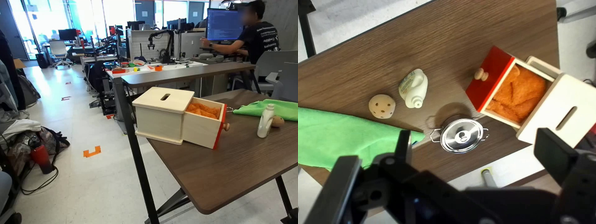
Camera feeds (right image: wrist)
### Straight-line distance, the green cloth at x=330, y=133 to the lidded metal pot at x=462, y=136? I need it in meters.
0.284 meters

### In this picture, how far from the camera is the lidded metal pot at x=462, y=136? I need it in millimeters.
523 millimeters

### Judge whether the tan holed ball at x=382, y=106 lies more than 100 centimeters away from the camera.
Nope

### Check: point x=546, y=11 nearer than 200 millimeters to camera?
Nope

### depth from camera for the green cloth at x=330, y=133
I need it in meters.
0.462 meters

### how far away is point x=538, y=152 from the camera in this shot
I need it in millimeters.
159 millimeters

